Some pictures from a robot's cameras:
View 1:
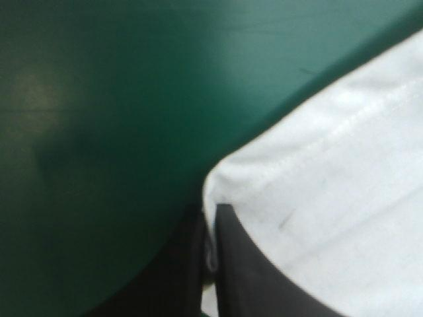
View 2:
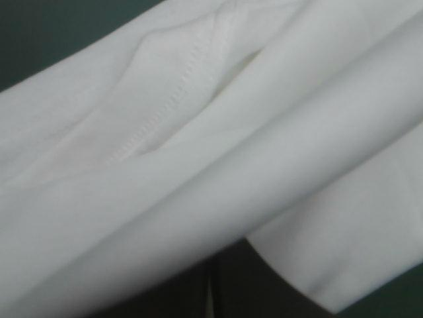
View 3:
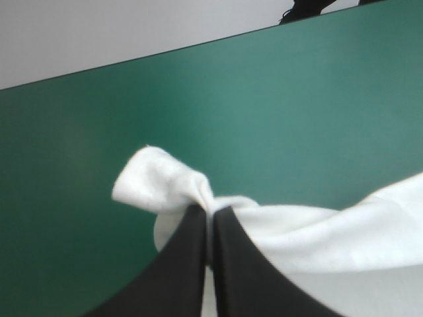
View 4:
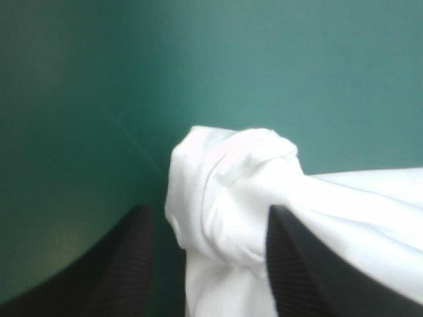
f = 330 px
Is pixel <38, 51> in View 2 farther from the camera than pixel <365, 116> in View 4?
nope
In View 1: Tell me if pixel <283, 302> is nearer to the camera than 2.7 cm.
nope
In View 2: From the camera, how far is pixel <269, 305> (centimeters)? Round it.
6 cm
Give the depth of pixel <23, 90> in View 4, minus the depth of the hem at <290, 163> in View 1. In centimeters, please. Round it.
9 cm
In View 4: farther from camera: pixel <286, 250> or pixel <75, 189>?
pixel <75, 189>
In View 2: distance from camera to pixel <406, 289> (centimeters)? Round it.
15 cm
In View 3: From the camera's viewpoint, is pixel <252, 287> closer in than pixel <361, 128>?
yep
